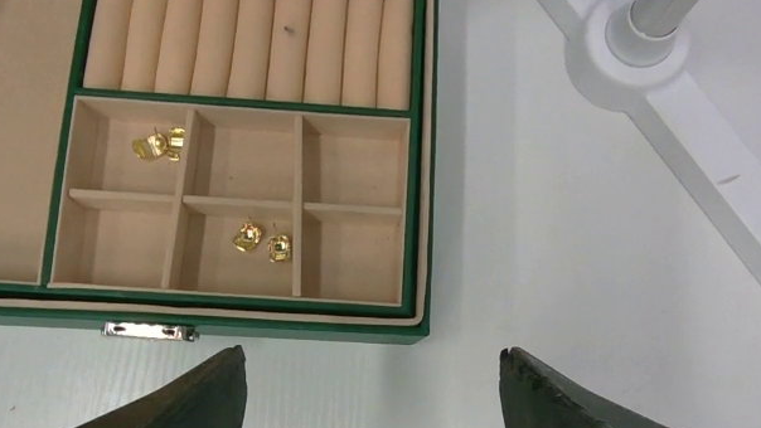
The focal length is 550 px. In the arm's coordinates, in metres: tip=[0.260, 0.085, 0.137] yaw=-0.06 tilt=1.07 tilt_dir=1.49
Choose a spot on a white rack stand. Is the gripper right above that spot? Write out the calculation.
White rack stand: at (625, 49)
Spot straight below the gripper: (361, 375)
Gap right in the picture ≈ 0.131 m
Gap up in the picture ≈ 0.163 m
Picture right, in the arm's axes = (cos(yaw), sin(yaw)) = (cos(-0.06), sin(-0.06)) = (0.998, -0.060)
Picture up, in the arm's axes = (-sin(yaw), cos(yaw)) = (0.060, 0.998)
Move = gap right × picture right + gap up × picture up = 0.131 × (0.998, -0.060) + 0.163 × (0.060, 0.998) = (0.141, 0.155) m
Target = tip + move = (0.260, 0.085) + (0.141, 0.155) = (0.401, 0.240) m
Length of the move = √(0.141² + 0.155²) = 0.210 m
Lined up (within 0.02 m)? 0.210 ≥ 0.02, so no
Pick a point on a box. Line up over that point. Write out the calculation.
Box: at (32, 228)
Spot straight below the gripper: (361, 375)
Gap right in the picture ≈ -0.143 m
Gap up in the picture ≈ 0.060 m
Picture right, in the arm's axes = (cos(yaw), sin(yaw)) = (cos(-0.06), sin(-0.06)) = (0.998, -0.060)
Picture up, in the arm's axes = (-sin(yaw), cos(yaw)) = (0.060, 0.998)
Move = gap right × picture right + gap up × picture up = -0.143 × (0.998, -0.060) + 0.060 × (0.060, 0.998) = (-0.139, 0.068) m
Target = tip + move = (0.260, 0.085) + (-0.139, 0.068) = (0.121, 0.153) m
Length of the move = √((-0.139)² + 0.068²) = 0.155 m
Lined up to begin with (within 0.02 m)? 0.155 ≥ 0.02, so no
